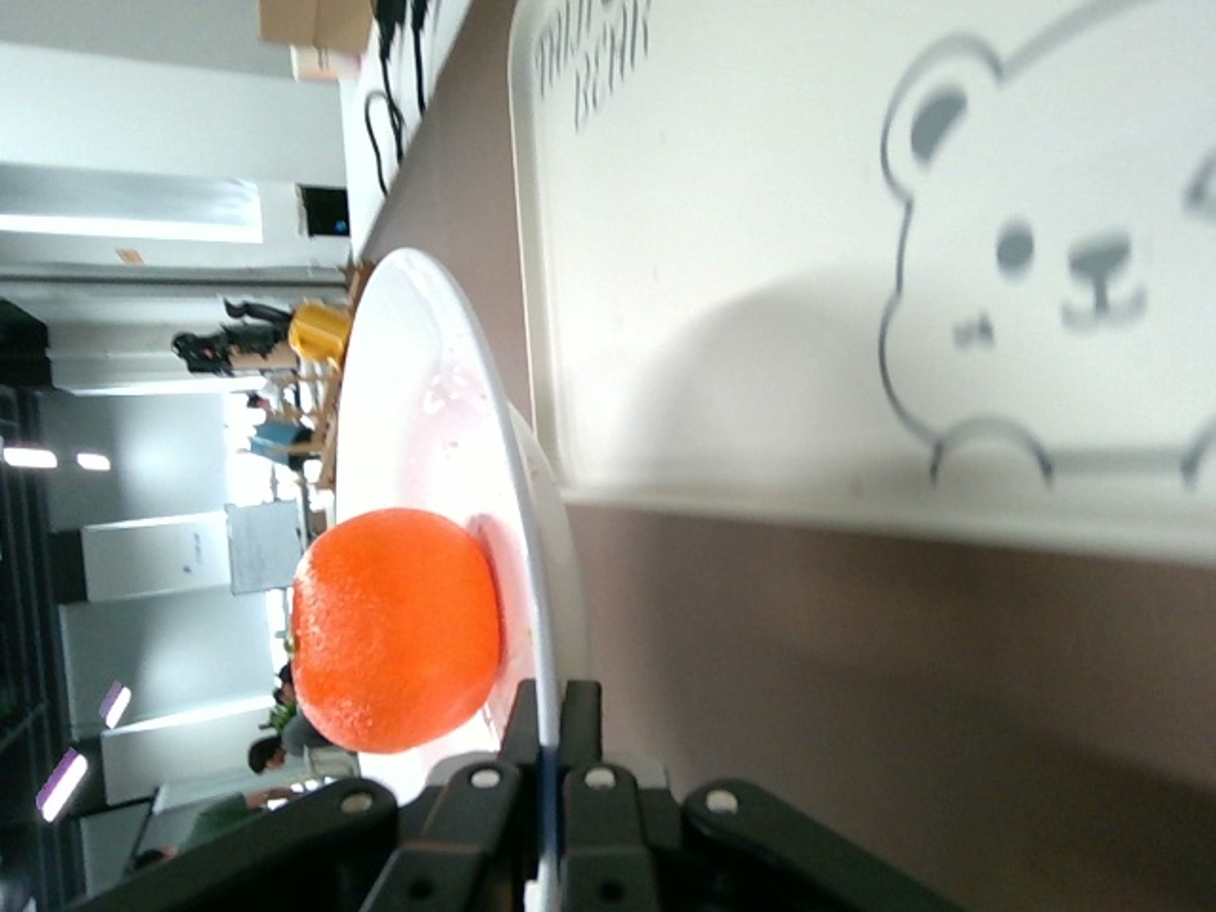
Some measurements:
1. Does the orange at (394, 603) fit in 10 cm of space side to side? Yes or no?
Yes
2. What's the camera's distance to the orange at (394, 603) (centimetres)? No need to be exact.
About 21 cm
